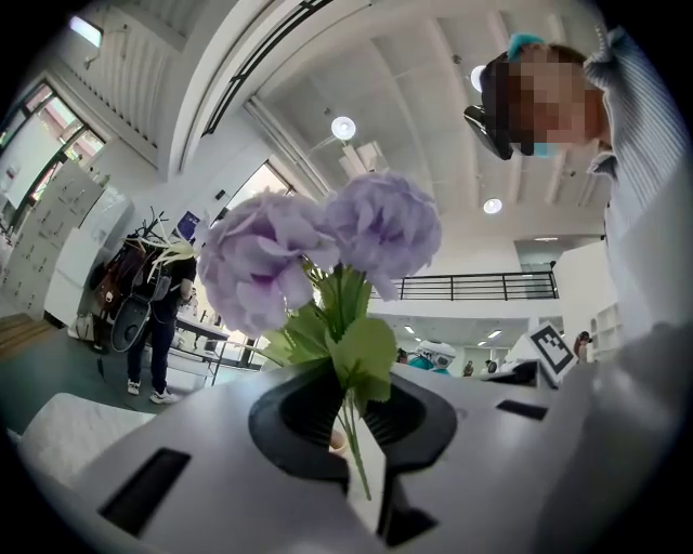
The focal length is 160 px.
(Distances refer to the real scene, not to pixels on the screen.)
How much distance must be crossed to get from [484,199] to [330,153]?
5.63 meters

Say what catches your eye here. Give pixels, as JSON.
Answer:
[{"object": "blooms", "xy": [315, 254]}]

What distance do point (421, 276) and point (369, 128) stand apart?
4.83m

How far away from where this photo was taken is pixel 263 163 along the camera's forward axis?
3.22 meters

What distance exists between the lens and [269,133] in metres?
2.88

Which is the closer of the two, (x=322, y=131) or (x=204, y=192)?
(x=204, y=192)

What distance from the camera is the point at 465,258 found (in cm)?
467.9

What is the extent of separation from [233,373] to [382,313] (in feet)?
14.56

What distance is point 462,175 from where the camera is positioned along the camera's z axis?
4.15 meters

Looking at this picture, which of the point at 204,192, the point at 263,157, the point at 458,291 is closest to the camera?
the point at 204,192

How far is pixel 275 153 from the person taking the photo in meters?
3.33

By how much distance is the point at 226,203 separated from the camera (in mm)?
2582

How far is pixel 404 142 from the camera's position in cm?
377.3

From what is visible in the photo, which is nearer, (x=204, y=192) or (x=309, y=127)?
(x=204, y=192)

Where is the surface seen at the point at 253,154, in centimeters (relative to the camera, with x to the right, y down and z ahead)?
(-211.0, -279.7, 290.2)

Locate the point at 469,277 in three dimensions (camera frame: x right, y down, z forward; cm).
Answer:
(377.4, 2.5, 434.4)

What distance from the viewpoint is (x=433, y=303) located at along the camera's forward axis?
15.027ft

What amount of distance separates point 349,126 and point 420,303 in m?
5.13
